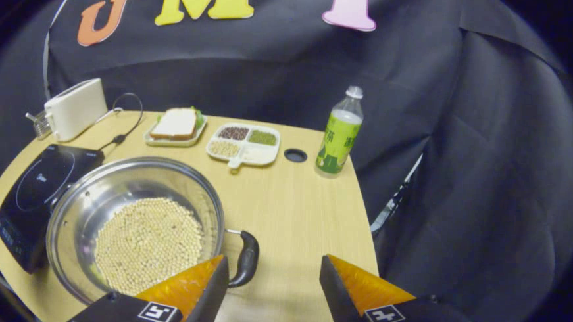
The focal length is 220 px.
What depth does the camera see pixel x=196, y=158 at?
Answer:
44.1 centimetres
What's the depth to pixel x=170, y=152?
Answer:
44.1 centimetres
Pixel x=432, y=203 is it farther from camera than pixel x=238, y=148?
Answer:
Yep
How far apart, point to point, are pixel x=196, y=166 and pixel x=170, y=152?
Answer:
9.3 centimetres
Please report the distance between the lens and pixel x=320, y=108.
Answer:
70.5 centimetres
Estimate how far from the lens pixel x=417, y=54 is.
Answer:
52.7 centimetres
